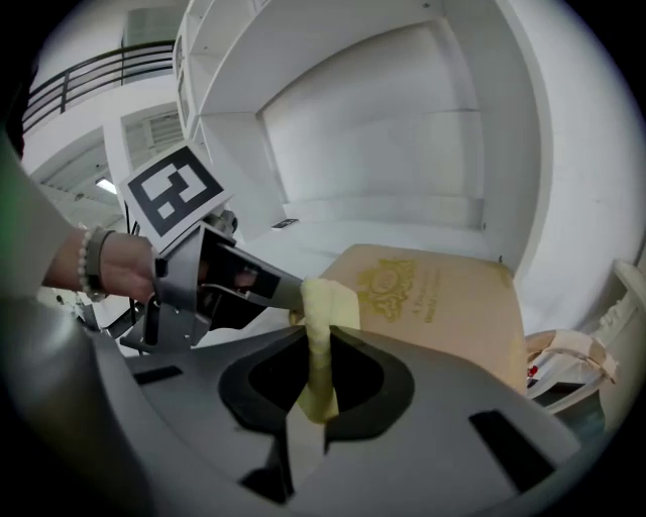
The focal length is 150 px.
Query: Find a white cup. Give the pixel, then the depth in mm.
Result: No white cup in view, so I can't say.
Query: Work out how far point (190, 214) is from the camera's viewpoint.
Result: 72 mm
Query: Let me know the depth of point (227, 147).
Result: 428 mm
